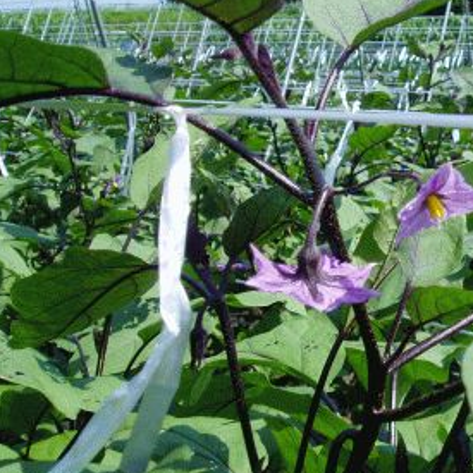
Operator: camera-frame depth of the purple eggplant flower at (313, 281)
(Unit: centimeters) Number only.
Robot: 53.1
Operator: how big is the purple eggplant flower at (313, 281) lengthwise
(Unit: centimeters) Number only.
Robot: 5.6
